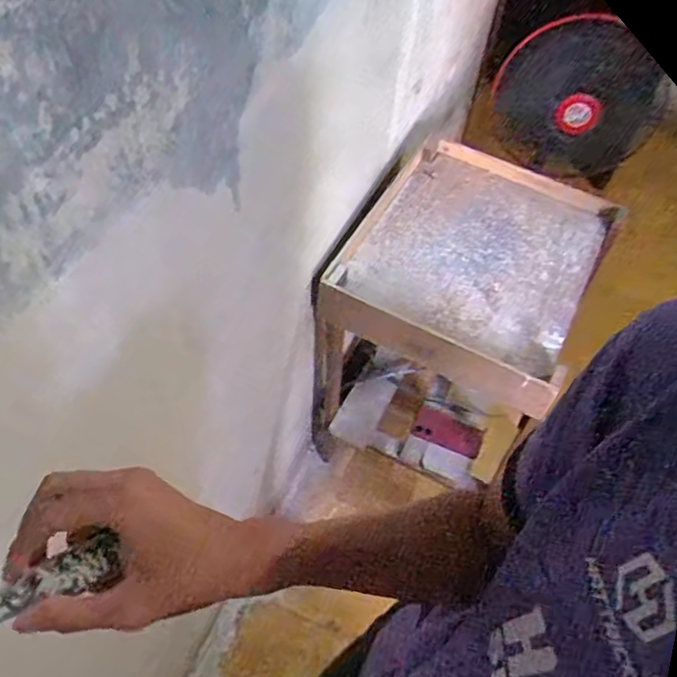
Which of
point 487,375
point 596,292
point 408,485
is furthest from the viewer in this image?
point 408,485

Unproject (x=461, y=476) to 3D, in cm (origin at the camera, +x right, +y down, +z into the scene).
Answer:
(30.3, 34.0, 153.9)

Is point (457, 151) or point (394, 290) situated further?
point (457, 151)

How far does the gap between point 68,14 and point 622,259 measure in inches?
47.17

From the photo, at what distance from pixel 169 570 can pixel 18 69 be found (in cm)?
31.9

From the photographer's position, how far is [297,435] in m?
1.65

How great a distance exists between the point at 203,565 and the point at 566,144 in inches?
76.35

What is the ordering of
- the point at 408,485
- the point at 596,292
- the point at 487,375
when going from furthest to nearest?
the point at 408,485
the point at 596,292
the point at 487,375

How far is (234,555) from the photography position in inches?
15.23

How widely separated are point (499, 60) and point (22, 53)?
169.4 centimetres

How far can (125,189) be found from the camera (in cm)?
53.6

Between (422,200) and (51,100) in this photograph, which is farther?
(422,200)

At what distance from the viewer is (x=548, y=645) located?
343mm

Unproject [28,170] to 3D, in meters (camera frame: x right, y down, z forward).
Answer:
(-0.213, -0.116, 0.430)

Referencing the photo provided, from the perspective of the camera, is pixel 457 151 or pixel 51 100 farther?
pixel 457 151

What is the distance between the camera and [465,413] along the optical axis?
5.273ft

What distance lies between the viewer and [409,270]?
1.23 meters

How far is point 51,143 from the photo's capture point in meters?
0.44

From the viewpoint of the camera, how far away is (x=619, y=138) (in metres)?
2.02

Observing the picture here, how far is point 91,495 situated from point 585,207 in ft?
4.31

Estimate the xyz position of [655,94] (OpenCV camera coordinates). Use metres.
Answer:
(0.988, -0.762, 1.956)

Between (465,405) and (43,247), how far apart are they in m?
1.31

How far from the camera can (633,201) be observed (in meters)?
1.39
